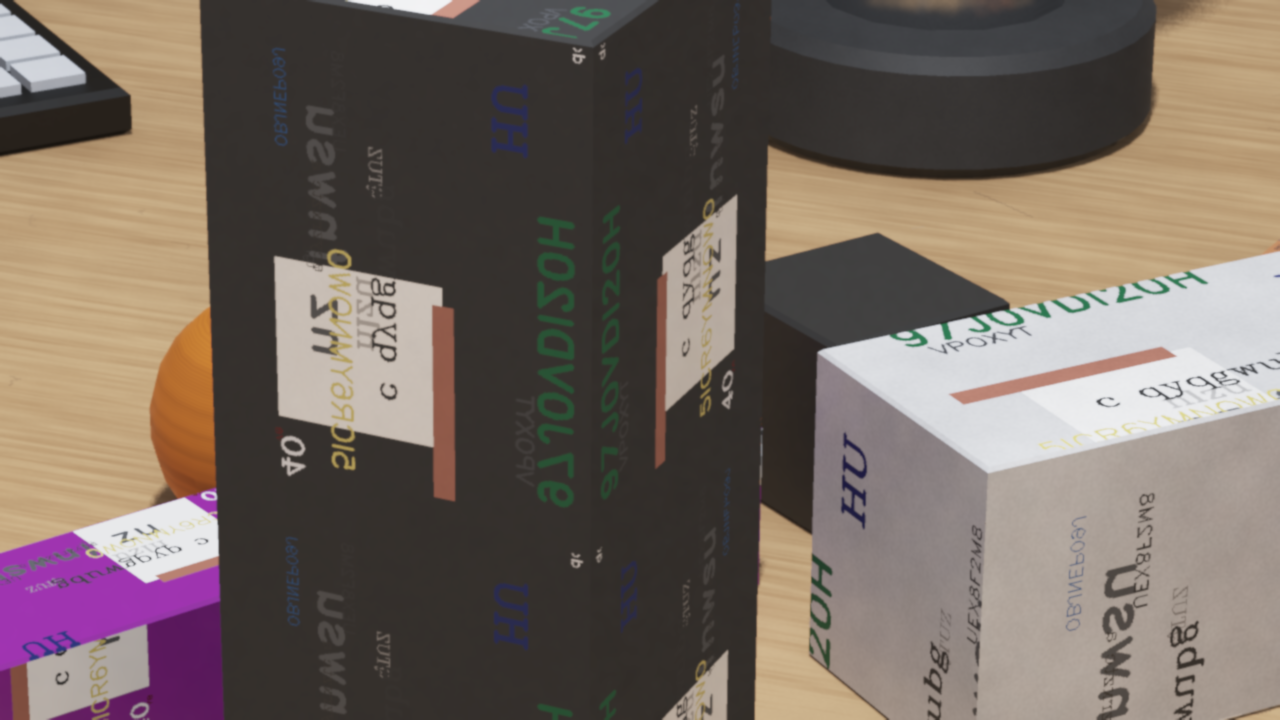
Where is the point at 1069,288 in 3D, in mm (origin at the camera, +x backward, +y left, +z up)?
(-1100, -110, 18)

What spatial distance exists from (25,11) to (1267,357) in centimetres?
48.5

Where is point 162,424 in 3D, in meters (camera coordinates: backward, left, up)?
(-0.941, 0.105, -0.014)

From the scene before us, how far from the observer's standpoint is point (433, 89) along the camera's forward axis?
702 mm

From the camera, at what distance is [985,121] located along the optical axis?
115.9cm

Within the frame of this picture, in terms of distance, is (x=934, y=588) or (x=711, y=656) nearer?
(x=711, y=656)

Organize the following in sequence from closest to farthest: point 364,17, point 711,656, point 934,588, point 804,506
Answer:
point 364,17 < point 711,656 < point 934,588 < point 804,506

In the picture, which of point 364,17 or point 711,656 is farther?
point 711,656

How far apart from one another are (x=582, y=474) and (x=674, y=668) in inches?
2.54

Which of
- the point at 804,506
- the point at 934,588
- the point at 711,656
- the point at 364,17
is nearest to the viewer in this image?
the point at 364,17

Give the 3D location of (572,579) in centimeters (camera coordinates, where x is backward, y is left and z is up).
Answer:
(-72.7, 1.1, -3.7)

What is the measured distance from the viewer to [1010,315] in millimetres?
902

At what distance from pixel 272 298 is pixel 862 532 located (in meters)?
0.192

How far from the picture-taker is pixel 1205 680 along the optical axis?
2.894 feet

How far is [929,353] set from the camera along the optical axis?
0.884m

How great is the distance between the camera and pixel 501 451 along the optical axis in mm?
723

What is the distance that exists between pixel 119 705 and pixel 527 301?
0.176m

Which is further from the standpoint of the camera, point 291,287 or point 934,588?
point 934,588

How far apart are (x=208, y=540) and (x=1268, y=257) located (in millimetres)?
240

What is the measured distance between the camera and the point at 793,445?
965 mm

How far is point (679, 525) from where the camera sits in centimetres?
75.9

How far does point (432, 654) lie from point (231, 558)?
4.1cm

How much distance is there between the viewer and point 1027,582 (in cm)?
84.9
